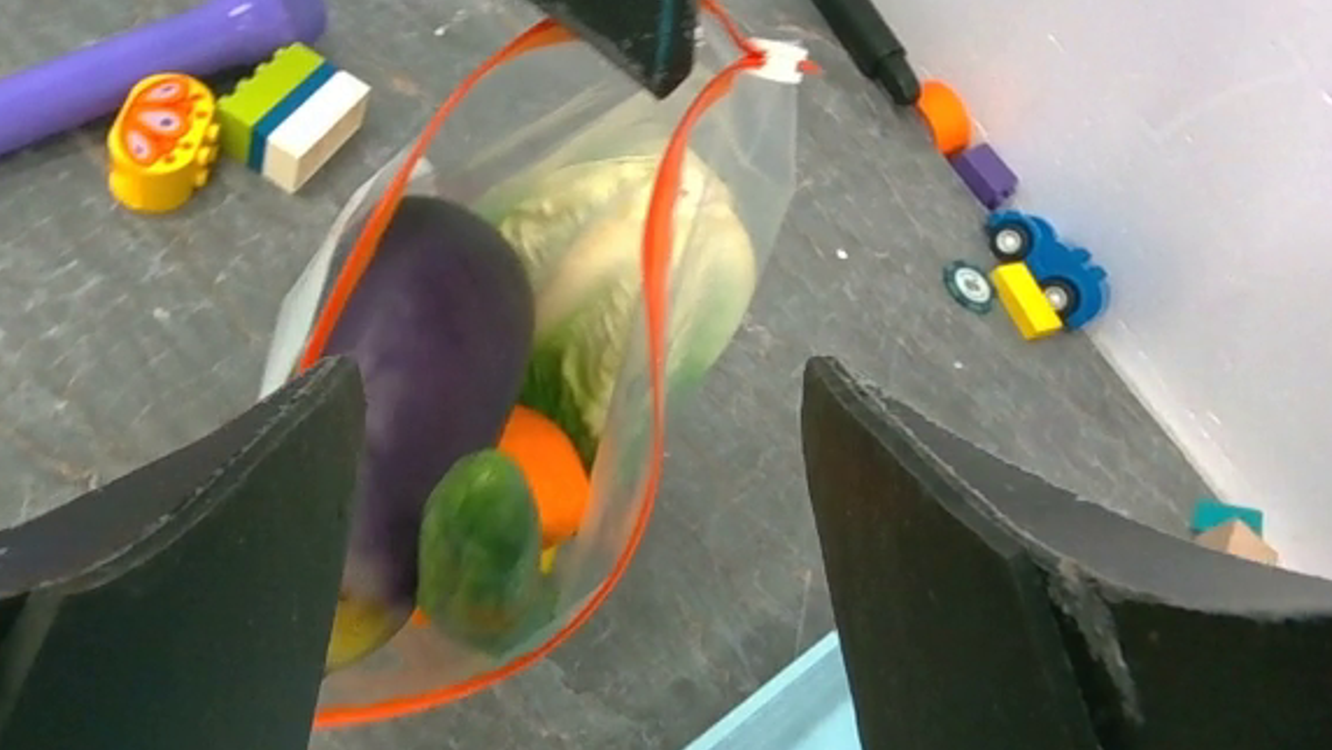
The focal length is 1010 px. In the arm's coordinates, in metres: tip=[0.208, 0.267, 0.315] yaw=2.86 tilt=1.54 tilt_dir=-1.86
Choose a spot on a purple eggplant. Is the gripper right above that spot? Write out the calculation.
Purple eggplant: at (436, 324)
Spot straight below the gripper: (495, 499)
Error right in the image: about -0.005 m
Error up in the image: about 0.072 m
Image right, in the arm's axes = (cos(yaw), sin(yaw)) = (cos(2.86), sin(2.86)) = (-0.961, 0.278)
Image up, in the arm's axes = (-sin(yaw), cos(yaw)) = (-0.278, -0.961)
Move = error right * image right + error up * image up = -0.005 * (-0.961, 0.278) + 0.072 * (-0.278, -0.961) = (-0.015, -0.071) m
Target = tip + move = (0.208, 0.267) + (-0.015, -0.071) = (0.193, 0.196) m
Distance to move = sqrt((-0.015)^2 + (-0.071)^2) = 0.073 m
Lined up (within 0.02 m)? 0.073 >= 0.02, so no
